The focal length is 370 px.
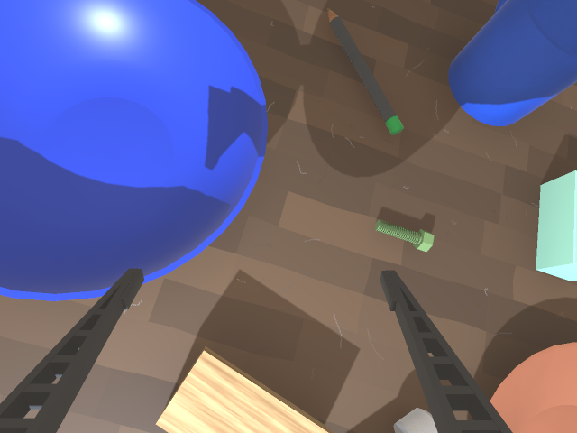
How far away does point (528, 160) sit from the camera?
0.293 meters

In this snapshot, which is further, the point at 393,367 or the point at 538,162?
the point at 538,162

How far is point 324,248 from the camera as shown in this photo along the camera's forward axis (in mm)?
241

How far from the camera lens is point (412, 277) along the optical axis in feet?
0.812

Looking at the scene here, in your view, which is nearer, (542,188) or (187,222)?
(187,222)

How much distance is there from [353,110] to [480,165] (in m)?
0.106

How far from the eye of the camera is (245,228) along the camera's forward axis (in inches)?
9.24

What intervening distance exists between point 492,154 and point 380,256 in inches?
5.09

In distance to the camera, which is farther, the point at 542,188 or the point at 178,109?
the point at 542,188

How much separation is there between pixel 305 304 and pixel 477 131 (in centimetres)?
19.4

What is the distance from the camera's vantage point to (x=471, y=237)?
0.264 metres

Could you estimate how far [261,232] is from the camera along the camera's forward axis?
0.236 meters

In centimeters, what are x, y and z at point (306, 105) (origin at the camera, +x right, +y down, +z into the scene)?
(1.3, -8.0, 26.8)

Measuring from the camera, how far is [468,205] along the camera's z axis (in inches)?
10.67

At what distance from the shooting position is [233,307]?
220 millimetres

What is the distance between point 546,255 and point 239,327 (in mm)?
218

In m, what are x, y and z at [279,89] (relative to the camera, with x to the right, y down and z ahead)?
(-0.006, -0.091, 0.267)
